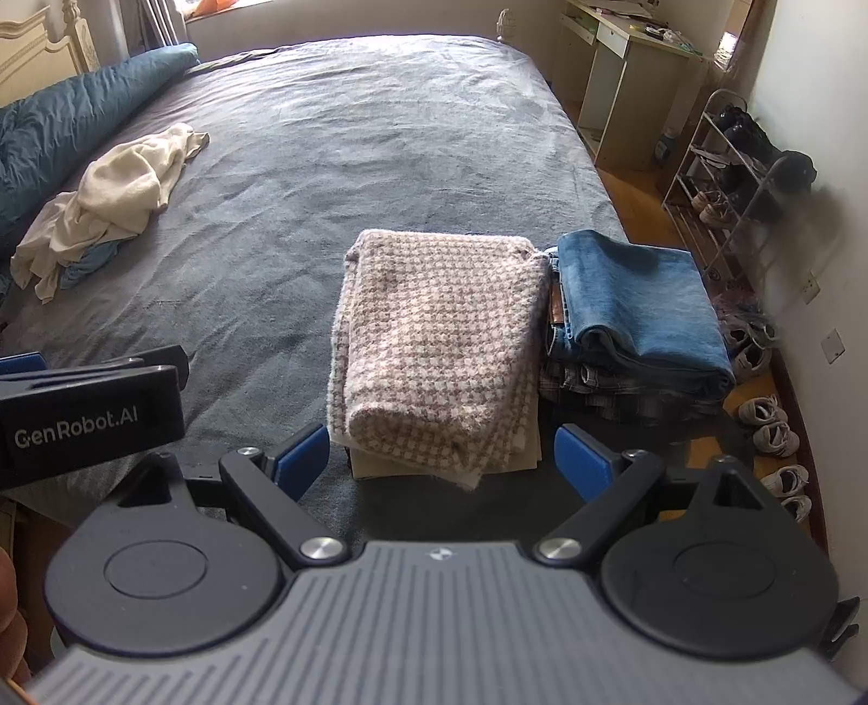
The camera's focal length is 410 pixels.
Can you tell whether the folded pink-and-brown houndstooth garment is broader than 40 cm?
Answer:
no
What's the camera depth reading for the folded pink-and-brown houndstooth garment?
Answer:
40.0 cm
